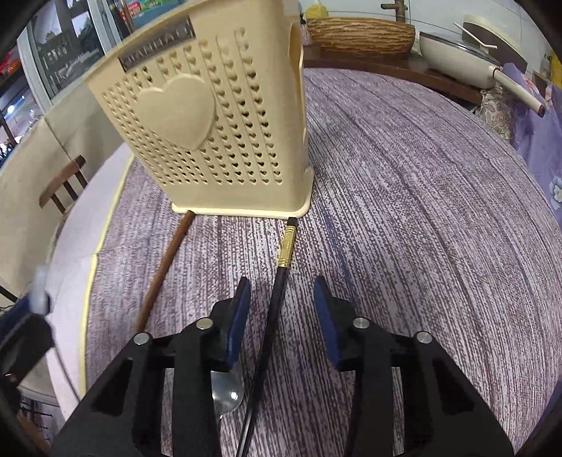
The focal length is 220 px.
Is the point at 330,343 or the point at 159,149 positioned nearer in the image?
the point at 330,343

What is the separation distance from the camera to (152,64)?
7.1 cm

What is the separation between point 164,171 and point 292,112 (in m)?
0.112

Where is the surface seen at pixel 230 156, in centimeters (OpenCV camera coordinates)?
(-3.2, -4.5, 12.8)

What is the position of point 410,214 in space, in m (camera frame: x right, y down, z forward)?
(0.102, -0.011, 0.149)

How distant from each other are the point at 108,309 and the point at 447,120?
1.587 ft

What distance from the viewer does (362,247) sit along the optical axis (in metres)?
0.142

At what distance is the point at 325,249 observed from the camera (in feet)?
0.481

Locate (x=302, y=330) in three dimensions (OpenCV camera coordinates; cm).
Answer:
(1.3, 6.0, 11.8)

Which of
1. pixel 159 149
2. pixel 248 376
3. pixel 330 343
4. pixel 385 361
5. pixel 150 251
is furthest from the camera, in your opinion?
pixel 150 251

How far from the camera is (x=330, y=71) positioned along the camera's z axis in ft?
1.259

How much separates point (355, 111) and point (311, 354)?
0.287 metres

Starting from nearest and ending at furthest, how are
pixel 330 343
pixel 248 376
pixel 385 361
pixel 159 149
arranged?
pixel 385 361, pixel 330 343, pixel 248 376, pixel 159 149

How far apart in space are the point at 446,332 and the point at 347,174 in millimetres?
152

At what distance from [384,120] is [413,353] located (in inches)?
10.64

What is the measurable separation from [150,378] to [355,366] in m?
0.072

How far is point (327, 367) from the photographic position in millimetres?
103

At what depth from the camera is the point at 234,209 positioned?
175 mm

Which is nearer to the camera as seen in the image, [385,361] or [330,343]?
[385,361]

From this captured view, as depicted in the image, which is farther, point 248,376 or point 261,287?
point 261,287

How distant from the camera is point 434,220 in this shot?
5.63 inches

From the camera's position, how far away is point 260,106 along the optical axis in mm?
93

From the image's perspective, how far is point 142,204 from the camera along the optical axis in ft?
0.698
